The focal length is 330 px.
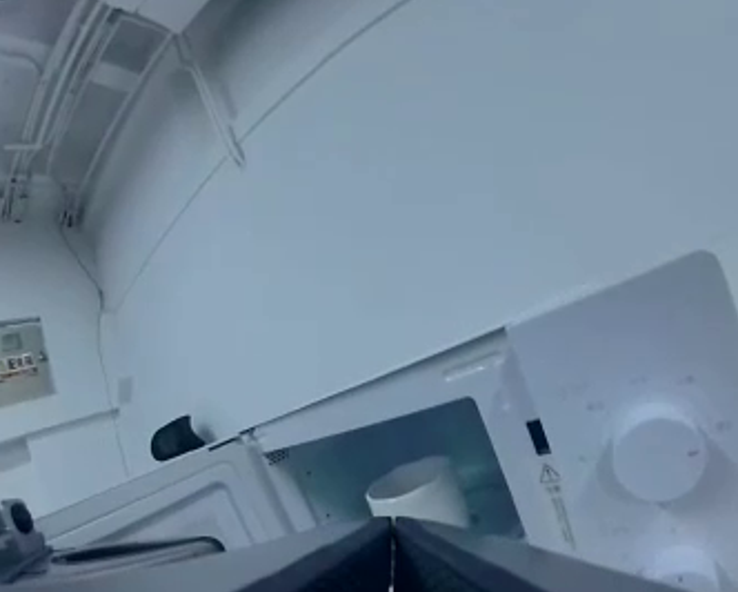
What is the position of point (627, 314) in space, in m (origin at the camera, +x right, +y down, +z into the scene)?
(0.105, 0.004, 0.115)

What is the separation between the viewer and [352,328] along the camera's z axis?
3.842 feet

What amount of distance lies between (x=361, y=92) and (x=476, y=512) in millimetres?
1310

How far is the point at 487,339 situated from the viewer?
0.188 metres

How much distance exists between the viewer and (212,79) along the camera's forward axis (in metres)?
1.624

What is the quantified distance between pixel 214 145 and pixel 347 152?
83.1cm

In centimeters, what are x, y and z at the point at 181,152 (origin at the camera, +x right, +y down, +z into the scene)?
(-104.6, -82.6, 174.8)

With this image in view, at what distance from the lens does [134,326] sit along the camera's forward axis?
2.018 metres

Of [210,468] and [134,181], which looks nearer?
[210,468]

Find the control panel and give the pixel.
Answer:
(654, 455)

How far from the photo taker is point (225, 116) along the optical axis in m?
1.559

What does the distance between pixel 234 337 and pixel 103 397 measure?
156.1 cm

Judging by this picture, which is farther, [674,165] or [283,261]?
[283,261]

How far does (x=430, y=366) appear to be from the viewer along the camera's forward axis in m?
0.215

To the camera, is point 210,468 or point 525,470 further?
point 210,468

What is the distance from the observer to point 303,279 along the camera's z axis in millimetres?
1283

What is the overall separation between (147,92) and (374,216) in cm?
194.9

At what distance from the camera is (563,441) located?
134 mm
